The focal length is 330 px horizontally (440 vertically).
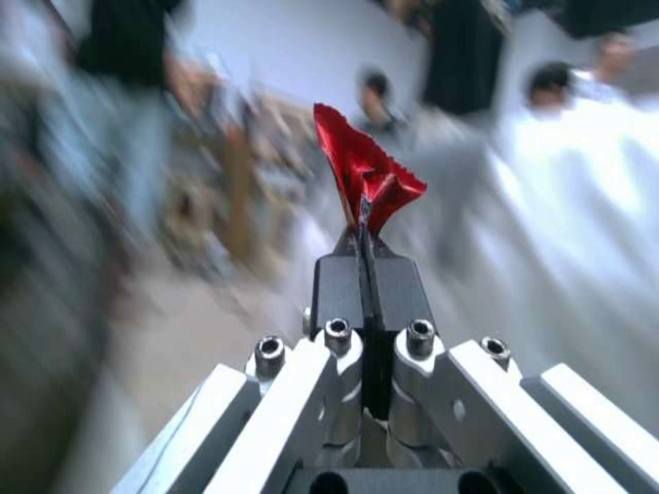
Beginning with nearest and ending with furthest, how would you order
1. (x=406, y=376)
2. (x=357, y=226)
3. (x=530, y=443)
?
(x=530, y=443) < (x=406, y=376) < (x=357, y=226)

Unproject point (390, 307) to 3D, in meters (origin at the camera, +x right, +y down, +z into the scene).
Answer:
(0.018, 0.014, 0.103)

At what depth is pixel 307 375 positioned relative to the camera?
73 mm

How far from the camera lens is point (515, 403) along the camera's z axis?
0.06 metres

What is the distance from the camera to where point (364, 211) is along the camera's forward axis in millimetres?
145

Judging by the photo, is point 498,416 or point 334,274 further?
point 334,274

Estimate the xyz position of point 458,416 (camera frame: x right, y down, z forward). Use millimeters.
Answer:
(28, 28, 74)

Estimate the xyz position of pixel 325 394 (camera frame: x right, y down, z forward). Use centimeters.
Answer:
(-0.2, 2.6, 7.7)

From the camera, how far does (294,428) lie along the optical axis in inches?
2.46

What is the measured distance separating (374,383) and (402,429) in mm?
13

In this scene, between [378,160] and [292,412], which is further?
[378,160]

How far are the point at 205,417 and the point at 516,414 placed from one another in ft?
0.20

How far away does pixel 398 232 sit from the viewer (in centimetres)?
42.7

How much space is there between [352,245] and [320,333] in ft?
0.15

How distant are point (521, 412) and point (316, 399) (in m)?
0.04

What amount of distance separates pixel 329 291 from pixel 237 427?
1.82 inches

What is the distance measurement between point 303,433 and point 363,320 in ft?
0.12

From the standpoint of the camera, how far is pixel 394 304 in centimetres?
10.4

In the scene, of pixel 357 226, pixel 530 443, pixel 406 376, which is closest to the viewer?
pixel 530 443

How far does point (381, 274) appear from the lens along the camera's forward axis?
116mm

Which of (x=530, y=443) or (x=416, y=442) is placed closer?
(x=530, y=443)

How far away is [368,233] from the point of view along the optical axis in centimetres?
14.1

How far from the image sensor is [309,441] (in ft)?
0.23
